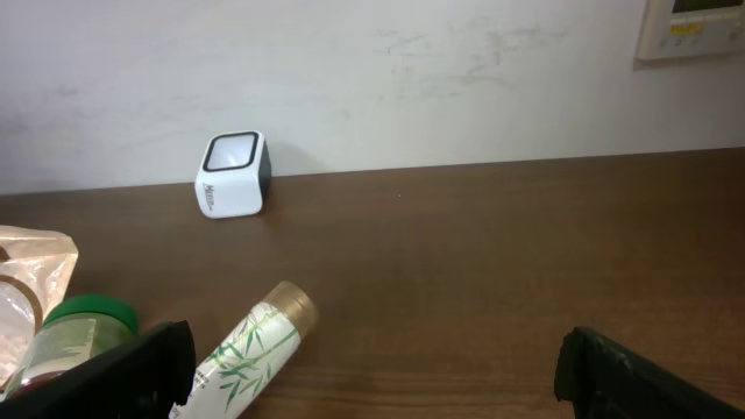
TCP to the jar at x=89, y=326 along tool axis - 143 millimeters.
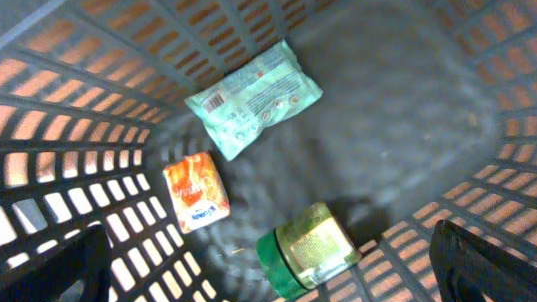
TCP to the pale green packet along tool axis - 252 millimeters.
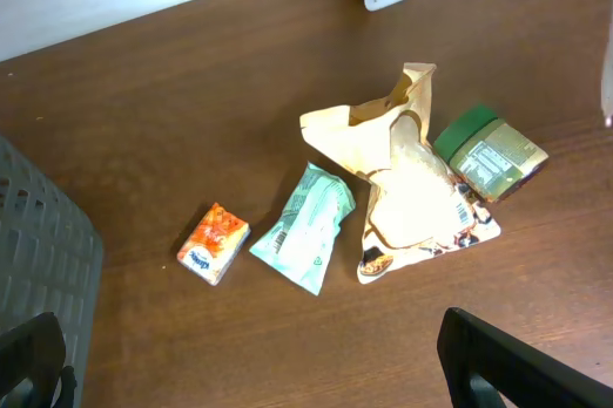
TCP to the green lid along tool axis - 301 millimeters.
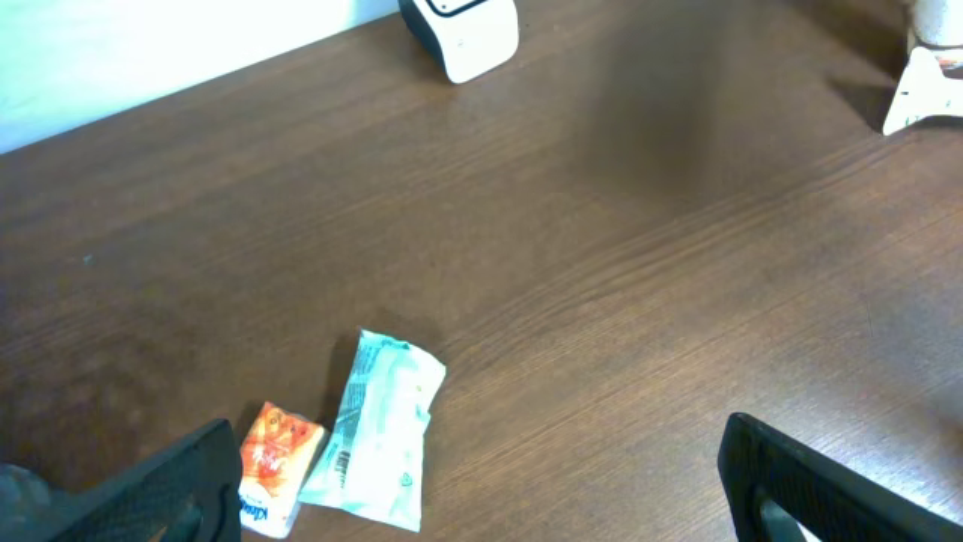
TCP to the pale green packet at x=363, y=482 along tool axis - 154 millimeters.
